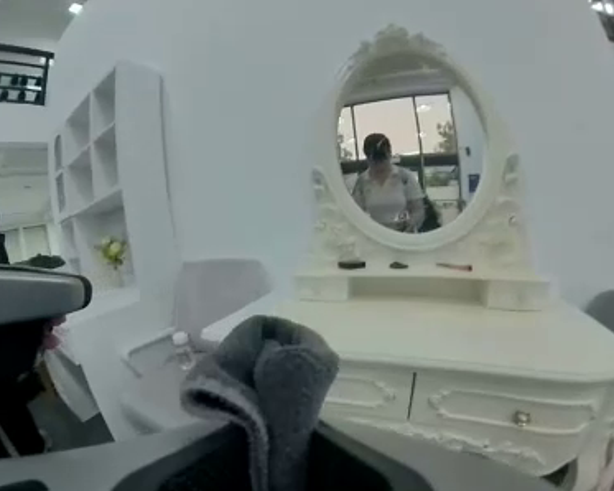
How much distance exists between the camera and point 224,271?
3.368 ft

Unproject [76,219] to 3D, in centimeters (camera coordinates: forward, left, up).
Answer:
(118.0, 139.9, 22.4)

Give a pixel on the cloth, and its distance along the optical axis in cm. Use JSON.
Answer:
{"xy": [269, 422], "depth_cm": 7.5}

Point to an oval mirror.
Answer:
[410,158]

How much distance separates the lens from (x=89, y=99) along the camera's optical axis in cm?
98.7

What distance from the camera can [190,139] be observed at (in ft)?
3.515

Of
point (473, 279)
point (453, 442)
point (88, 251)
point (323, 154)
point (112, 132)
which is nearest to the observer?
point (453, 442)

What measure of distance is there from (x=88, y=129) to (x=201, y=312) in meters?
1.444

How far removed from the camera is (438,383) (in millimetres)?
367

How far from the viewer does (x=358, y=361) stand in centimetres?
40.7

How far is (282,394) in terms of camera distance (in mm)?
78

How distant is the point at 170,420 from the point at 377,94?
1.264 m

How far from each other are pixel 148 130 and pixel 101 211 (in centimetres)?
57.4

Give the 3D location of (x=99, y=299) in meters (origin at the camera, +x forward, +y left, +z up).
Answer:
(0.989, 1.049, -0.232)

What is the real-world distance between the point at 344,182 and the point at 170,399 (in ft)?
3.246

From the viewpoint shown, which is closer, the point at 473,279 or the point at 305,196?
the point at 473,279

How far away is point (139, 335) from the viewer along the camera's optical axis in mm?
899

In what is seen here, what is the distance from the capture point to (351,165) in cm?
82.5

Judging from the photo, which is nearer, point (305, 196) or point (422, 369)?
point (422, 369)
